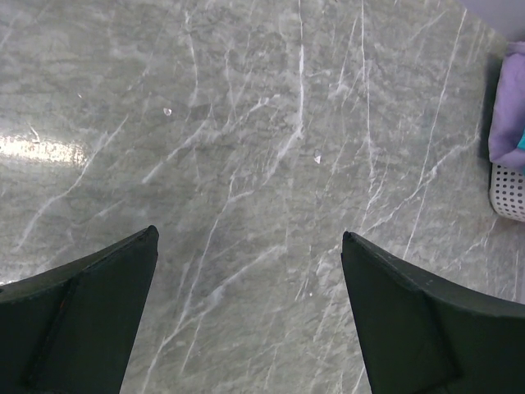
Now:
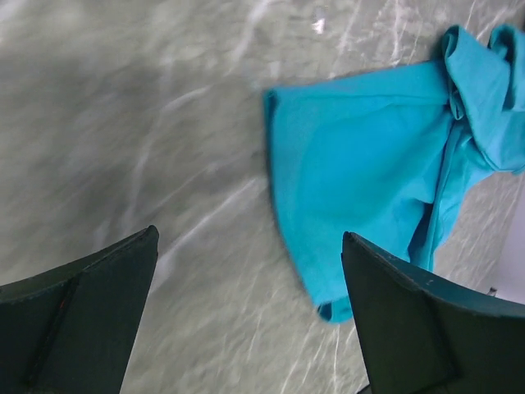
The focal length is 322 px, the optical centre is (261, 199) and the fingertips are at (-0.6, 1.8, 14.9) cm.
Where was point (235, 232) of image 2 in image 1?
[262, 280]
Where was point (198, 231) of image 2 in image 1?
[239, 276]
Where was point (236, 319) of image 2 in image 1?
[259, 348]
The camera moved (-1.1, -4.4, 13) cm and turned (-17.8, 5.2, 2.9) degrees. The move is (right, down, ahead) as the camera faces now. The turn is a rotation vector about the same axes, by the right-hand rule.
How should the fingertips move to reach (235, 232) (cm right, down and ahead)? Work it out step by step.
In image 1: (262, 280)
Lens distortion: small
Corrected for the turn = (262, 280) rotated by (17.8, -5.2, -2.9) degrees = (234, 179)
Shift in y = 179 - 232 = -53 px
Pixels from centre = 179 - 199 = -20 px
Depth = (focal length * move down - pixels from centre * move ahead) / shift = (322 * (-4.4) - (-20) * 13) / (-53) = (-1416.8 - (-260)) / (-53) = -1156.8 / (-53) = 21.8 cm
Right of the camera = (x - centre x) * depth / focal length = (235 - 261) * 21.8 / 322 = -1.8 cm
Down from the camera = (y - centre y) * depth / focal length = (232 - 199) * 21.8 / 322 = 2.2 cm
Offset = (right, down, depth) - fingertips = (-1.8, 2.2, 21.8) - (-0.6, 1.8, 14.9) = (-1.2, 0.4, 6.9) cm
Between the fingers? no
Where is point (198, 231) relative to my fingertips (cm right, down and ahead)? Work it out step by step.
In image 1: (239, 276)
Lens distortion: small
Corrected for the turn = (239, 276) rotated by (17.8, -5.2, -2.9) degrees = (211, 176)
Shift in y = 176 - 231 = -55 px
Pixels from centre = 176 - 199 = -23 px
Depth = (focal length * move down - pixels from centre * move ahead) / shift = (322 * (-4.4) - (-23) * 13) / (-55) = (-1416.8 - (-299)) / (-55) = -1117.8 / (-55) = 20.3 cm
Right of the camera = (x - centre x) * depth / focal length = (198 - 261) * 20.3 / 322 = -4.0 cm
Down from the camera = (y - centre y) * depth / focal length = (231 - 199) * 20.3 / 322 = 2.0 cm
Offset = (right, down, depth) - fingertips = (-4.0, 2.0, 20.3) - (-0.6, 1.8, 14.9) = (-3.4, 0.2, 5.4) cm
Between the fingers? no
